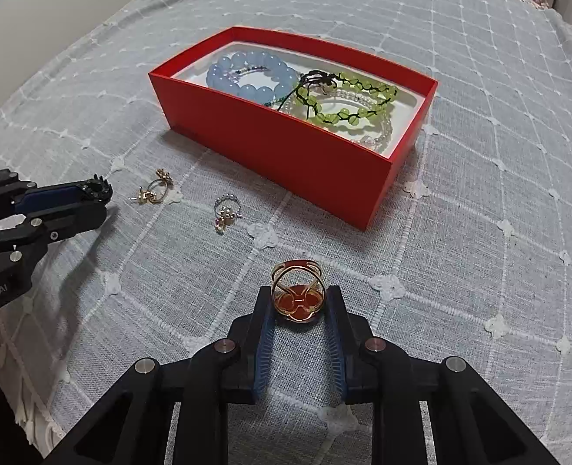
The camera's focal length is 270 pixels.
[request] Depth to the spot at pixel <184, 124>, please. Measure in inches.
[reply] It's about 7.0 in away.
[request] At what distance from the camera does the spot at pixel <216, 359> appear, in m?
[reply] Somewhere near 0.073 m.
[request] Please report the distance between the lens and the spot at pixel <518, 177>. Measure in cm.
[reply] Its depth is about 15.7 cm.
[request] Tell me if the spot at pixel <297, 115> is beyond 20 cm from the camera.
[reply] No
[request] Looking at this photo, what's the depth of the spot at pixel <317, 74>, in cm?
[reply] Around 14.2 cm.
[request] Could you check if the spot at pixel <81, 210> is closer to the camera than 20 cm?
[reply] Yes
